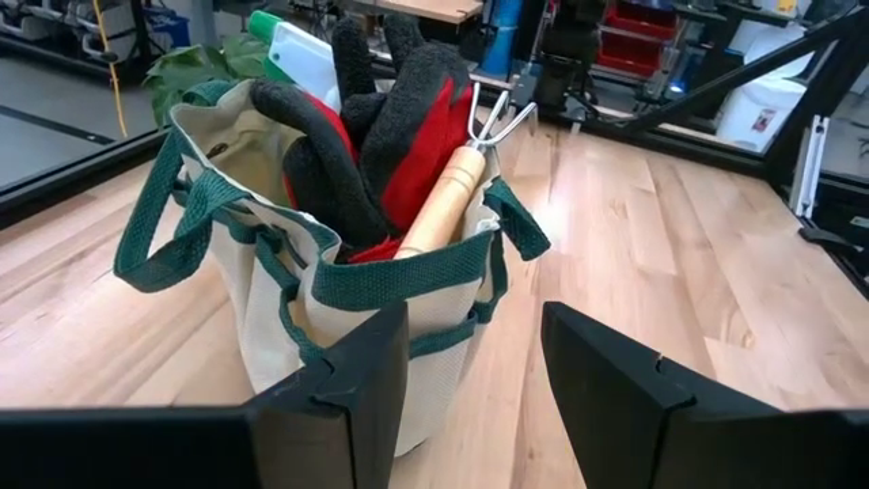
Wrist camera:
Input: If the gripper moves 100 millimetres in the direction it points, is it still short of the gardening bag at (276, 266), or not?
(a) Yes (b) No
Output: (b)
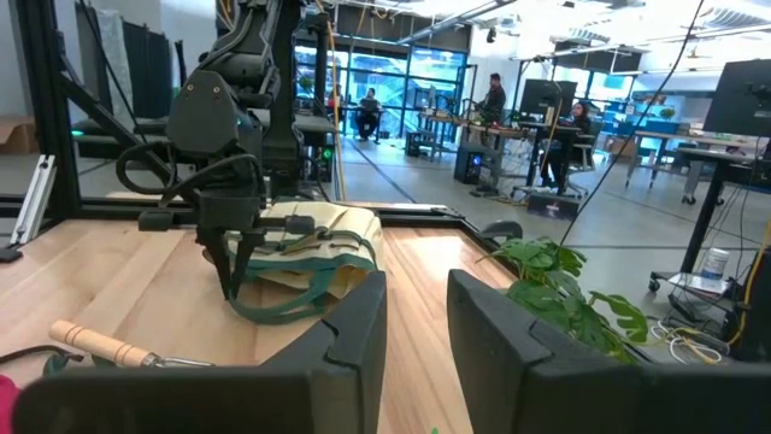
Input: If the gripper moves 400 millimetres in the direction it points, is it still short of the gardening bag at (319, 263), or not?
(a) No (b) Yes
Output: (a)
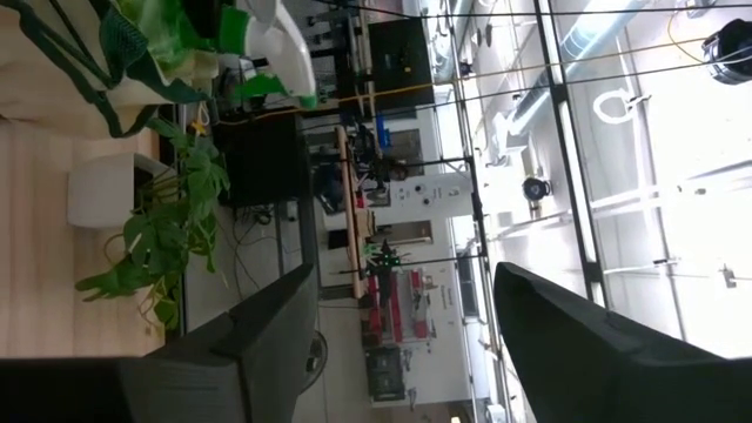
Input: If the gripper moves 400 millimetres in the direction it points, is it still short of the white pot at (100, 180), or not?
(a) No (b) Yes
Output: (a)
